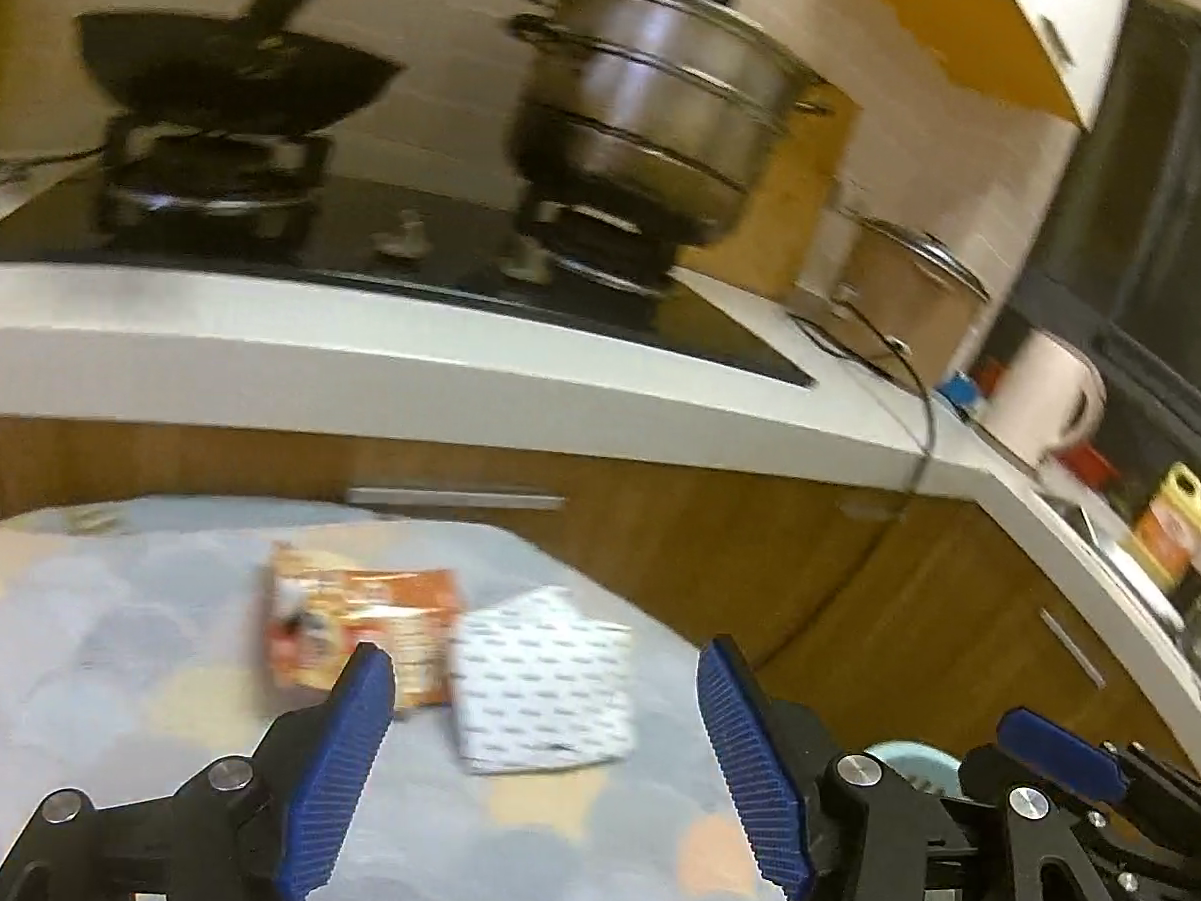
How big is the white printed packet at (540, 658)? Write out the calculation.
Real size ≈ 8.3 cm
Opposite edges: (537, 588), (547, 772)
Size in the image = √((547 - 537)² + (772 - 588)²) = 184 px
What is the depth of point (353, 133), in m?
0.685
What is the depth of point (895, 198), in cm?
106.2
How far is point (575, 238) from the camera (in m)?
0.616
